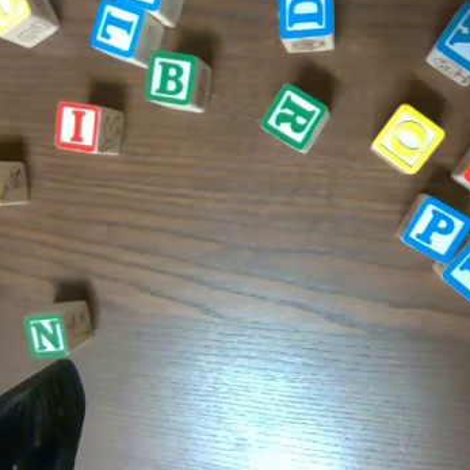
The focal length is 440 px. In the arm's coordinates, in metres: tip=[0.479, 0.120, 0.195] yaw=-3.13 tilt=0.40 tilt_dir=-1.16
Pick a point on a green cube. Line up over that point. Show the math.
Green cube: at (297, 117)
Where the gripper would land: (326, 259)
Offset right in the image: about -0.016 m
Offset up in the image: about 0.087 m
Image right, in the arm's axes = (cos(yaw), sin(yaw)) = (cos(-3.13), sin(-3.13)) = (-1.000, -0.012)
Image up, in the arm's axes = (-sin(yaw), cos(yaw)) = (0.012, -1.000)
Move = offset right * image right + offset up * image up = -0.016 * (-1.000, -0.012) + 0.087 * (0.012, -1.000) = (0.017, -0.087) m
New position = tip + move = (0.479, 0.120) + (0.017, -0.087) = (0.496, 0.033) m
Length of the move = sqrt(0.017^2 + (-0.087)^2) = 0.089 m
Already lined up (within 0.02 m)? 0.089 >= 0.02, so no
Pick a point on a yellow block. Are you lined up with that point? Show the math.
Yellow block: at (411, 136)
Where the gripper would land: (326, 259)
Offset right in the image: about 0.048 m
Offset up in the image: about 0.075 m
Image right, in the arm's axes = (cos(yaw), sin(yaw)) = (cos(-3.13), sin(-3.13)) = (-1.000, -0.012)
Image up, in the arm's axes = (-sin(yaw), cos(yaw)) = (0.012, -1.000)
Move = offset right * image right + offset up * image up = 0.048 * (-1.000, -0.012) + 0.075 * (0.012, -1.000) = (-0.047, -0.076) m
New position = tip + move = (0.479, 0.120) + (-0.047, -0.076) = (0.432, 0.044) m
Length of the move = sqrt((-0.047)^2 + (-0.076)^2) = 0.089 m
Lined up (within 0.02 m)? 0.089 >= 0.02, so no
